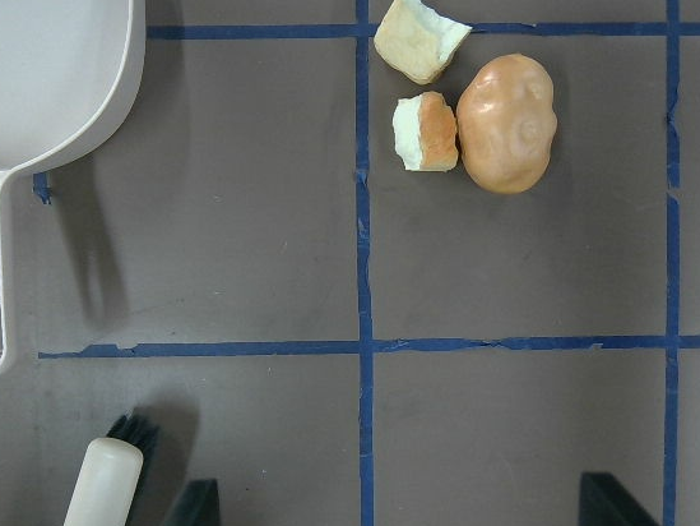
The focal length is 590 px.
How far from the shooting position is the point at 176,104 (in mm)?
449

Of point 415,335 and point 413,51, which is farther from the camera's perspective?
point 415,335

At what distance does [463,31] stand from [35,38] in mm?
316

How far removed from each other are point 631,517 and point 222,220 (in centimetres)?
37.5

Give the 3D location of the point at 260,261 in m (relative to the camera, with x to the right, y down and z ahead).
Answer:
(-0.068, -0.001, 0.452)

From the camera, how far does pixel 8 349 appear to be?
1.184 ft

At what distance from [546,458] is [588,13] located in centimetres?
34.2

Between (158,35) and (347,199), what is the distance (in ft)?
0.613

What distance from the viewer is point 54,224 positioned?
1.475 feet

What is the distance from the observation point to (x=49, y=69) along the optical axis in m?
0.445

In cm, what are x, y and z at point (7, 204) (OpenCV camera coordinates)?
(-22.2, -3.8, 38.4)

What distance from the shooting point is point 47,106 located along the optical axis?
0.445 m

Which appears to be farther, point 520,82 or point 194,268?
point 194,268

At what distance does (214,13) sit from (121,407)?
1.008 ft

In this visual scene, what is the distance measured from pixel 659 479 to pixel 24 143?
1.808 feet

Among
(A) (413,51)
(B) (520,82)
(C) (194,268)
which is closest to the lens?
(B) (520,82)

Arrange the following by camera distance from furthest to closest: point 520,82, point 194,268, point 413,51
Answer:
point 194,268
point 413,51
point 520,82

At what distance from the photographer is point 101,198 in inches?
17.70

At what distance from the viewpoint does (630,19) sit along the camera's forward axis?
451 mm

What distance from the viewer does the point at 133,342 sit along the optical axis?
452mm

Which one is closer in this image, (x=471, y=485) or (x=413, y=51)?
(x=413, y=51)

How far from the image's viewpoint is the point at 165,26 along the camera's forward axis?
0.447m

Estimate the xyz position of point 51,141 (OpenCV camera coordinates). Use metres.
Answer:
(-0.224, -0.091, 0.446)
